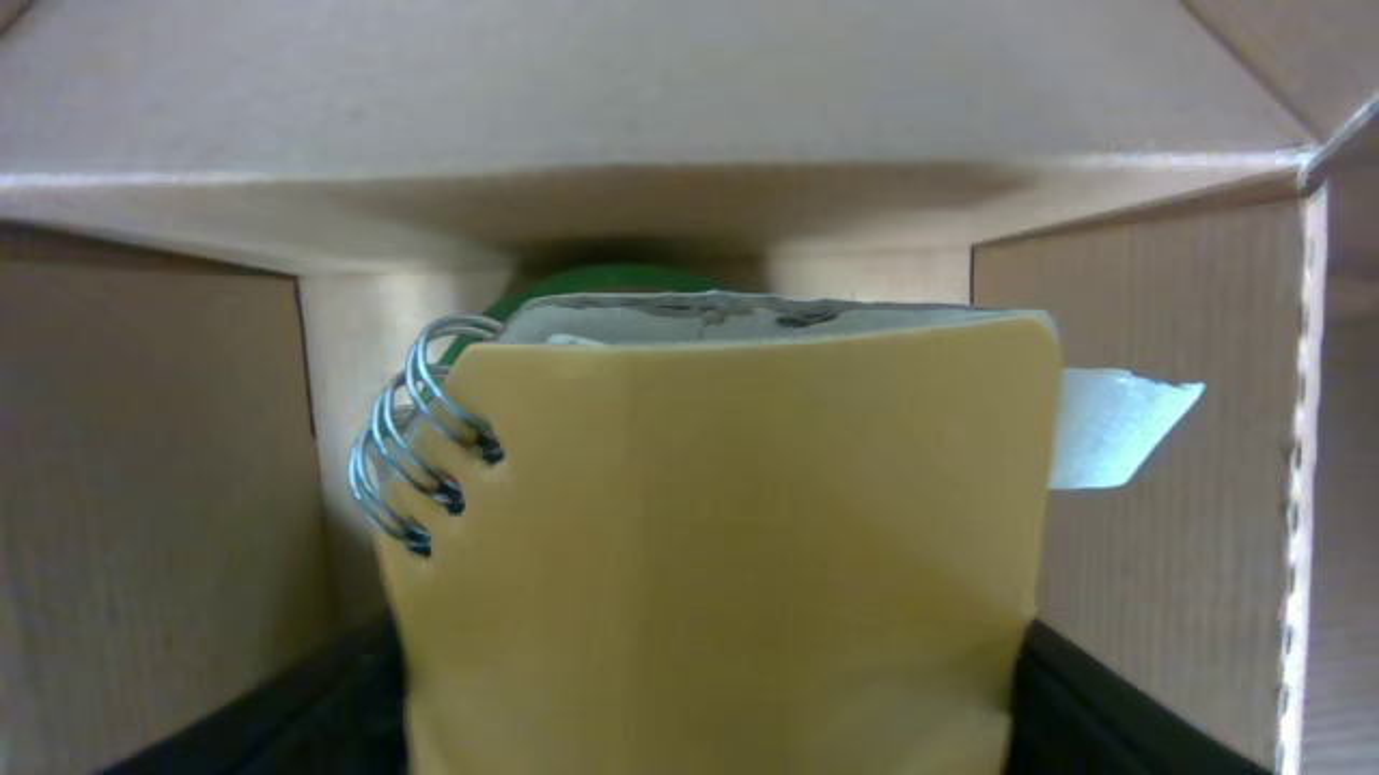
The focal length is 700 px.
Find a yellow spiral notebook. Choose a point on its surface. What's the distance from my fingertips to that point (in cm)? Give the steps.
Where the fingertips would meet: at (690, 634), depth ≈ 9.5 cm
Yellow spiral notebook: at (712, 562), depth ≈ 6.9 cm
Forward = object depth - fingertip depth = 6.9 - 9.5 = -2.6 cm
Right of the fingertips ≈ 0.2 cm
Down from the fingertips ≈ -1.6 cm
Distance = sqrt(forward^2 + right^2 + down^2) = sqrt((-2.6)^2 + 0.2^2 + (-1.6)^2) = 3.1 cm
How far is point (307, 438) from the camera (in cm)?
17.8
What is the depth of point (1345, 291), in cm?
24.7
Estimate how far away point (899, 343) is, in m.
0.07
